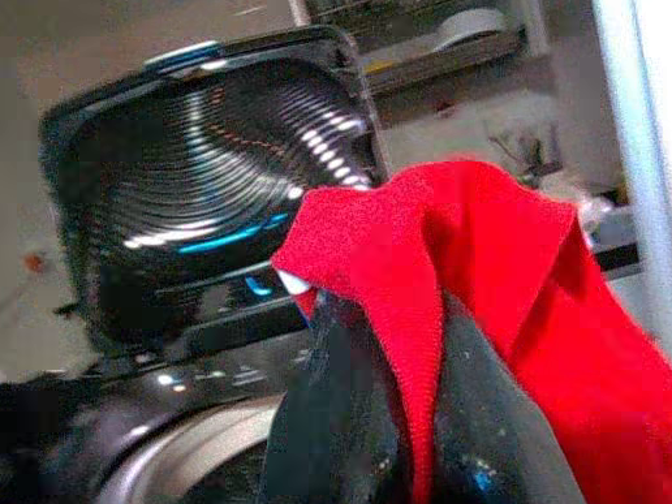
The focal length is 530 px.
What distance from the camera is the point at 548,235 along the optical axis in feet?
0.333

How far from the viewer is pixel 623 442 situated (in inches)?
3.34

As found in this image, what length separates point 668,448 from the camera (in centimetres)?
8.5

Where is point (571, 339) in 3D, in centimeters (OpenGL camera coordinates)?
(4.5, -1.7, -9.8)

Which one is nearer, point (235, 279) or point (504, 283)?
point (504, 283)

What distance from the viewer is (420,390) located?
0.063 m

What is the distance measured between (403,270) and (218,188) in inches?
27.69

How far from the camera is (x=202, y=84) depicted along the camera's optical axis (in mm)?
755

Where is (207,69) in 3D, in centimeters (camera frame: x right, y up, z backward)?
(-18.4, 26.1, -75.4)

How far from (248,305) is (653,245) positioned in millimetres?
612

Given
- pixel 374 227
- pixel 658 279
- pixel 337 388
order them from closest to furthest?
pixel 337 388 < pixel 374 227 < pixel 658 279

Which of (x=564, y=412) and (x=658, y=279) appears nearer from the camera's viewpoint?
(x=564, y=412)

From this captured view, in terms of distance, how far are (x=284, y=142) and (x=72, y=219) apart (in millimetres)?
335

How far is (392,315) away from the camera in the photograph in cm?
6.8

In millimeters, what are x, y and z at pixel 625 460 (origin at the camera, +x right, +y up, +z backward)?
(48, -34, -83)

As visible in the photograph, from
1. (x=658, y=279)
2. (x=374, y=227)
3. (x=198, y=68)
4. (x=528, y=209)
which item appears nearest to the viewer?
(x=374, y=227)

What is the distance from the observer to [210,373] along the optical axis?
83.7 centimetres

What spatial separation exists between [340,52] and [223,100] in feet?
0.595

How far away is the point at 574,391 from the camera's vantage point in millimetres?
91

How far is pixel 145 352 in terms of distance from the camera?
0.795 m

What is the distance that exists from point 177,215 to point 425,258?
720mm

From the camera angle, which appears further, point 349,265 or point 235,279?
point 235,279

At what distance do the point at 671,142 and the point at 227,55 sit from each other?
64.1 cm
